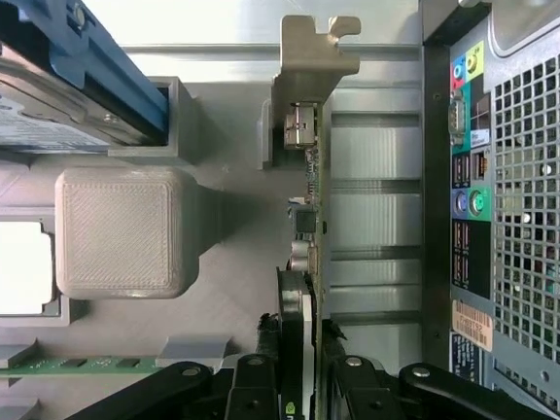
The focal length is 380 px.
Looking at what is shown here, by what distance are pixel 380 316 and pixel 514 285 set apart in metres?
0.087

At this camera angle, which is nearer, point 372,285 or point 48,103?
point 48,103

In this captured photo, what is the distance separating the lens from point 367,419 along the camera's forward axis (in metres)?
0.076

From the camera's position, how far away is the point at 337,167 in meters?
0.230

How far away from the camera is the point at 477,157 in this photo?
186mm

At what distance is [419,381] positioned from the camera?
0.095 meters

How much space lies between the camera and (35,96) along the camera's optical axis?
0.105 m

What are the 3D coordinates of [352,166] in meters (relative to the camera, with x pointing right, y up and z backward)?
(0.043, 0.026, -0.230)

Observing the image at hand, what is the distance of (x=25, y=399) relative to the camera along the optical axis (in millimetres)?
213

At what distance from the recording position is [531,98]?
0.489 ft

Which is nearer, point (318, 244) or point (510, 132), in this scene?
point (318, 244)

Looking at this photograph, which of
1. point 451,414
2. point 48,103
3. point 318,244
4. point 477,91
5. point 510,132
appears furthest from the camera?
point 477,91

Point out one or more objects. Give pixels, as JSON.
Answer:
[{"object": "gpu", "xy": [312, 203]}]

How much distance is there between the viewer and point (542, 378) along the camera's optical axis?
5.63 inches

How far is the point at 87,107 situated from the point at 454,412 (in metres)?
0.131

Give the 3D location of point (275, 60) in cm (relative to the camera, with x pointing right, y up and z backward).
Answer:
(-0.3, 8.8, -22.8)

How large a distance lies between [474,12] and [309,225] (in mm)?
130

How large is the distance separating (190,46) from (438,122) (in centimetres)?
15.0
